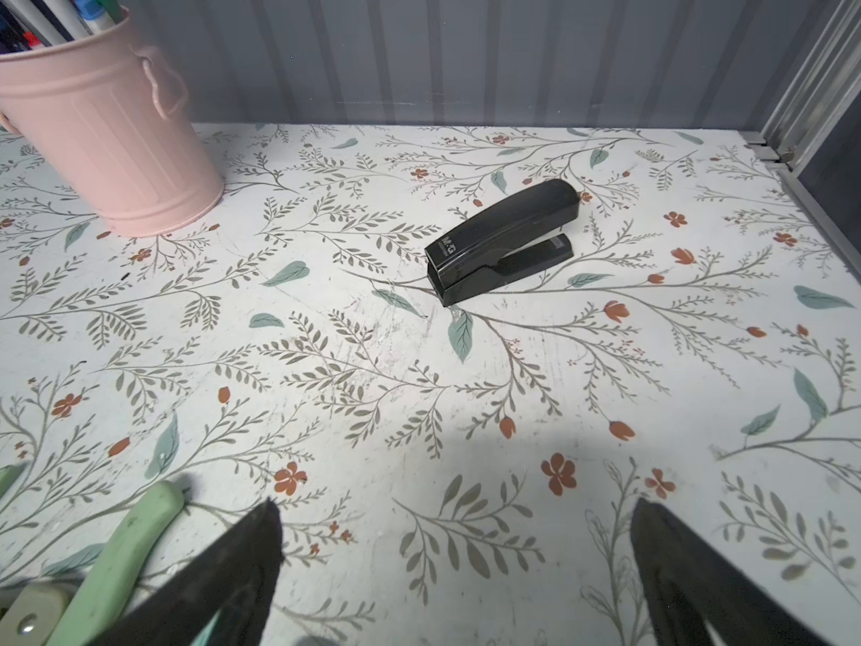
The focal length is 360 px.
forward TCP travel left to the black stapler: 15 cm.
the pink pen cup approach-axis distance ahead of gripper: 19 cm.
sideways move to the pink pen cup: 24 cm left.
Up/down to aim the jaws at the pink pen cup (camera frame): Up.
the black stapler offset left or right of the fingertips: 2 cm right.
